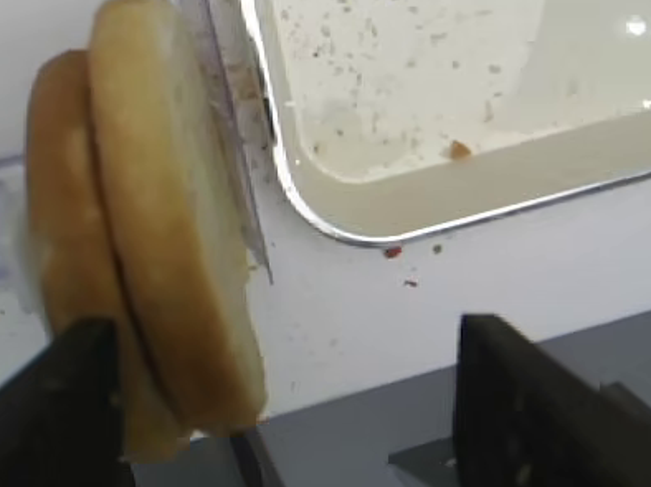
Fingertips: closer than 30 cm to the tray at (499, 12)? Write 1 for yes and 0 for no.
1

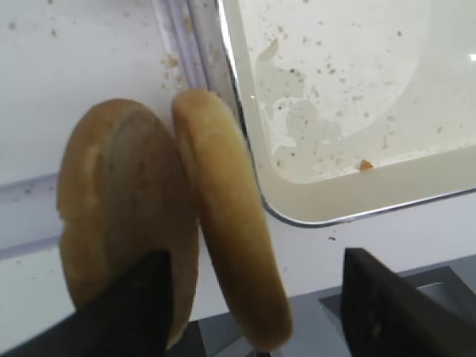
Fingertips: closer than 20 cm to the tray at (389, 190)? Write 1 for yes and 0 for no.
1

